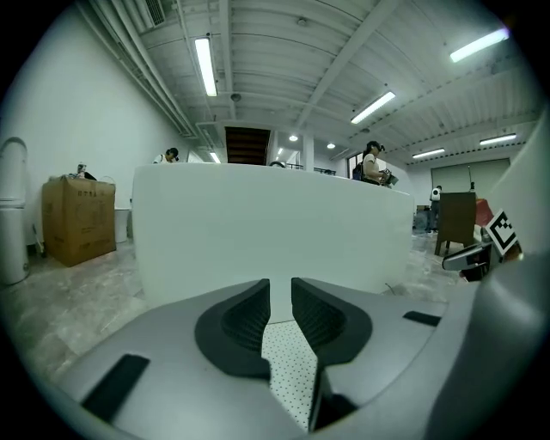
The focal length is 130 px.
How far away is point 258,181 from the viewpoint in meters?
0.369

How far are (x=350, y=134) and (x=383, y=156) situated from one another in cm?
190.6

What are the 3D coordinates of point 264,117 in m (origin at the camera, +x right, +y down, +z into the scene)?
(-0.348, -2.578, 2.824)

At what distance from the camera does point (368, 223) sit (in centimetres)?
47.5

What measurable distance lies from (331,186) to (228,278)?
45.7 cm

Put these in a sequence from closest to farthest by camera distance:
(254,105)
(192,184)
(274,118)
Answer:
1. (192,184)
2. (254,105)
3. (274,118)

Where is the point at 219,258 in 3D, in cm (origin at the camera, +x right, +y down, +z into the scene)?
(-17.6, 12.3, 36.4)

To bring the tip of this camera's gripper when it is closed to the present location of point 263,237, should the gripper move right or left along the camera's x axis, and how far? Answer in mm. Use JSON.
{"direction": "left", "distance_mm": 52}

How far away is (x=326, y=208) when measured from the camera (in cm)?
42.4

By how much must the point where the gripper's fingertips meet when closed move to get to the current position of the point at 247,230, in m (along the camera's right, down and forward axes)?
(-0.099, -0.015, 0.265)

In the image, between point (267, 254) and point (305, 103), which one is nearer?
point (267, 254)

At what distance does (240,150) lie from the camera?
375.1 cm

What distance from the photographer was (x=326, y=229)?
1.411 feet

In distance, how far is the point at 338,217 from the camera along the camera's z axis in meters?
0.438

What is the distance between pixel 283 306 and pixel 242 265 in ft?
0.734

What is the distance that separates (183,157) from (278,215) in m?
4.331

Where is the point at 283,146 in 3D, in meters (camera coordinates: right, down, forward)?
(0.172, -2.316, 3.891)

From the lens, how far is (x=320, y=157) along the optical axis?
470.4 centimetres

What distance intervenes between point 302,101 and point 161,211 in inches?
130.65

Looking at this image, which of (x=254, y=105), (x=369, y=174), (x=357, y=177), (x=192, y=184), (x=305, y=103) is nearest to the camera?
(x=192, y=184)

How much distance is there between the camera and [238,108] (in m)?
2.494

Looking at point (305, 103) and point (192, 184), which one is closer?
point (192, 184)

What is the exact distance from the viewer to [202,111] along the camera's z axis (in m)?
2.368

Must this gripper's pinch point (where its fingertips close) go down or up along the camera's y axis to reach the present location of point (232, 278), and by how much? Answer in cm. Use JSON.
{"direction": "down", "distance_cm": 14.1}

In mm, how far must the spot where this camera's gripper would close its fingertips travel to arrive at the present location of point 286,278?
343

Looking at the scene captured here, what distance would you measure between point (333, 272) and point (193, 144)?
515.1 centimetres

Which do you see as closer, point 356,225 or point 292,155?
point 356,225
